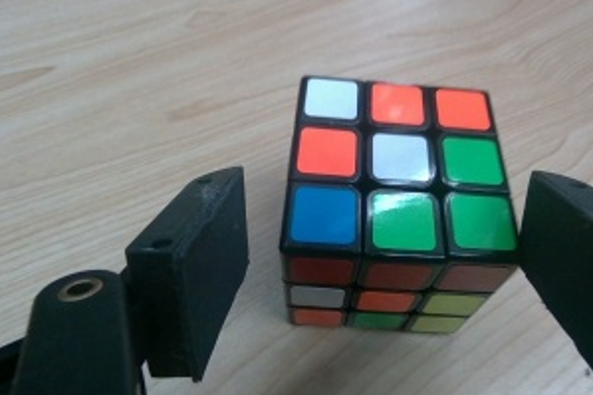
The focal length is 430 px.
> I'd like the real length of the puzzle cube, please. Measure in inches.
2.9 inches
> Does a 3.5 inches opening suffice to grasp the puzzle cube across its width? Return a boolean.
True
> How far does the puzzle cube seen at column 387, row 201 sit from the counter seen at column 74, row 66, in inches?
6.8 inches
